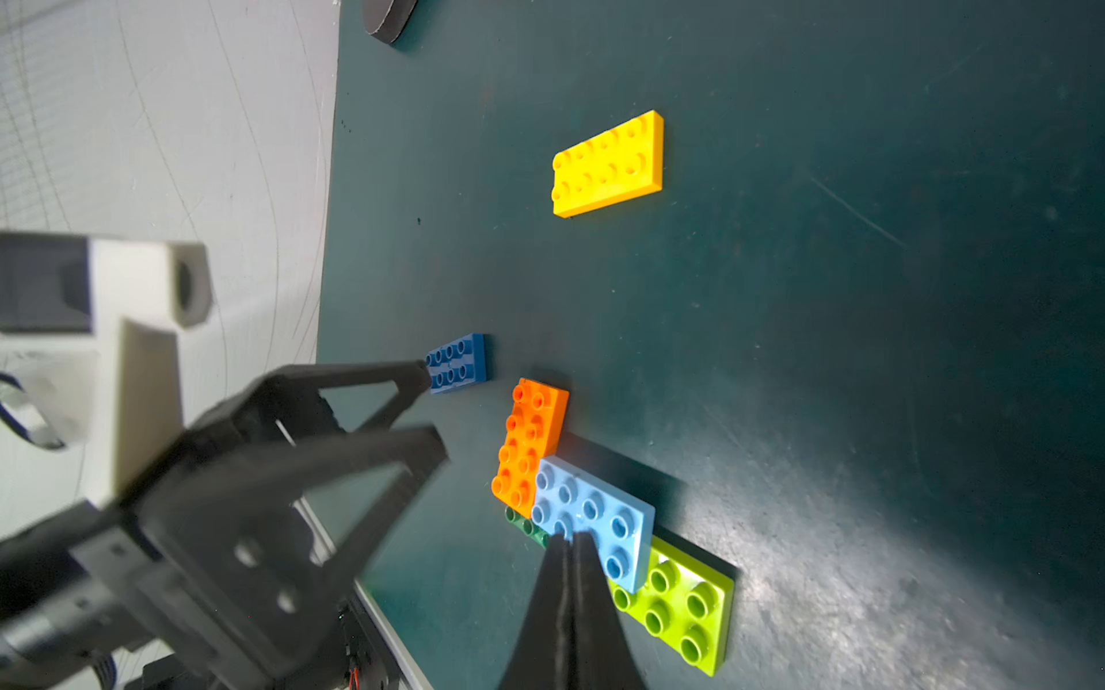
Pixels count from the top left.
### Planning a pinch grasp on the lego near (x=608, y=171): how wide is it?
3.6 centimetres

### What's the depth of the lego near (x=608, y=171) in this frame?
19.5 centimetres

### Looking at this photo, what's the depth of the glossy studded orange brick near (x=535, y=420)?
20.8 centimetres

